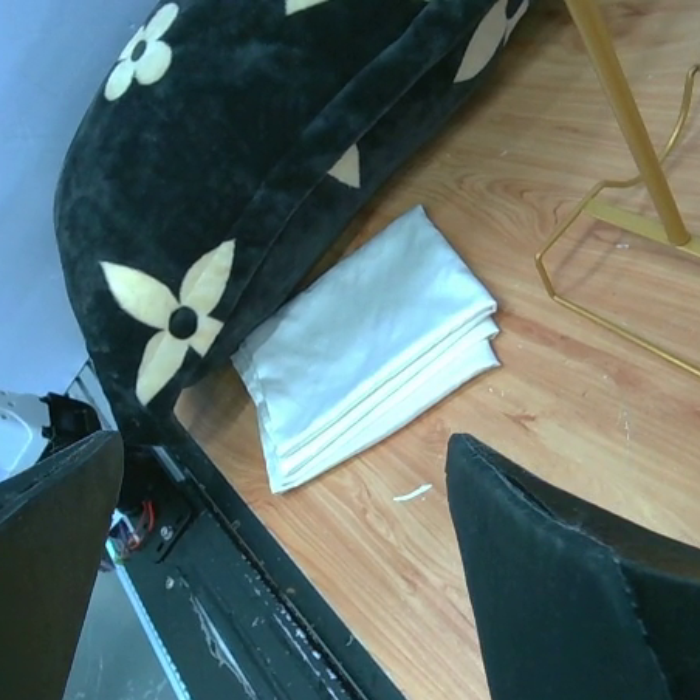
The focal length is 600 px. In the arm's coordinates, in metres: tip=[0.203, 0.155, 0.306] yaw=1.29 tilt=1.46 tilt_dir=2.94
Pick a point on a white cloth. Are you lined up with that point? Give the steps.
White cloth: at (394, 329)
Spot straight below the gripper: (605, 617)
Offset right in the image ≈ -0.112 m
Offset up in the image ≈ 0.249 m
Image right, in the arm's axes = (cos(yaw), sin(yaw)) = (cos(1.29), sin(1.29)) = (0.277, 0.961)
Image up, in the arm's axes = (-sin(yaw), cos(yaw)) = (-0.961, 0.277)
Move = offset right × image right + offset up × image up = -0.112 × (0.277, 0.961) + 0.249 × (-0.961, 0.277) = (-0.270, -0.039) m
Target = tip + move = (0.203, 0.155) + (-0.270, -0.039) = (-0.067, 0.116) m
Distance to move = √((-0.270)² + (-0.039)²) = 0.273 m
Lined up (within 0.02 m)? 0.273 ≥ 0.02, so no
